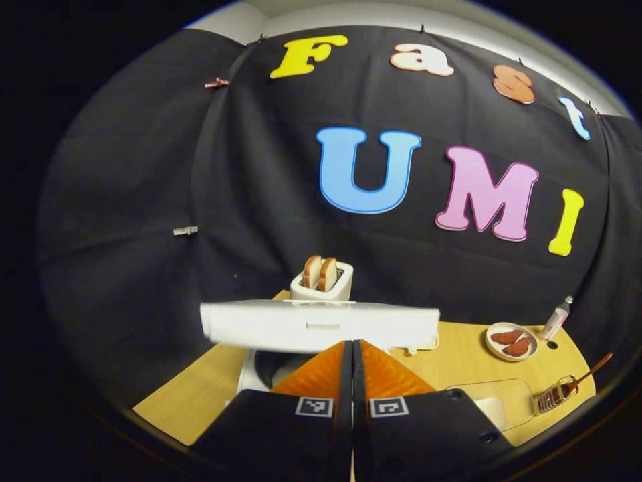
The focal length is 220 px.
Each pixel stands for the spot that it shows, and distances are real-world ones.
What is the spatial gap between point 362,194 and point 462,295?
512 mm

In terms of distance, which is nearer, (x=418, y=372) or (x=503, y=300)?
(x=418, y=372)

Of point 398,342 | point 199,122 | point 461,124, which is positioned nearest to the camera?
point 398,342

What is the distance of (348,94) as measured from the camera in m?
0.55

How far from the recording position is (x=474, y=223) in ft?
1.75

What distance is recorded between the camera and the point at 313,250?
73.2 cm

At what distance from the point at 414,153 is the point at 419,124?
0.12 metres

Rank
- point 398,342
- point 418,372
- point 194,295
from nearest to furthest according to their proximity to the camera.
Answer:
point 398,342
point 418,372
point 194,295

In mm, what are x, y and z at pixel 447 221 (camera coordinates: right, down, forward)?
(382, -69, 566)

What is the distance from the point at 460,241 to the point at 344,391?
649 mm

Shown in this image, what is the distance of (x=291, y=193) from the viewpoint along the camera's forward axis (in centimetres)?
70.0

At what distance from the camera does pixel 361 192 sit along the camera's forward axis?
0.64 metres

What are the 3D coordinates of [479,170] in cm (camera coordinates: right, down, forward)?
(47.5, -25.4, 49.0)

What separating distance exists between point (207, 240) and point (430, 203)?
819 mm

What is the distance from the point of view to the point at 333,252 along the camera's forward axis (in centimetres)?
71.4

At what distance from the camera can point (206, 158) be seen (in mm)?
686

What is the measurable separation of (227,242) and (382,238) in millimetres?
570

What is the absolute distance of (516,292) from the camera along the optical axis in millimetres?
492

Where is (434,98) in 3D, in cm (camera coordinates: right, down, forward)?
(34.7, -54.2, 47.5)

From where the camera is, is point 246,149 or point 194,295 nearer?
point 246,149

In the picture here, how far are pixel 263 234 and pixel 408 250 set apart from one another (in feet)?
1.66

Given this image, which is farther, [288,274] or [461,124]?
[288,274]

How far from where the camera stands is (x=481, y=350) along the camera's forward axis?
39.7 centimetres
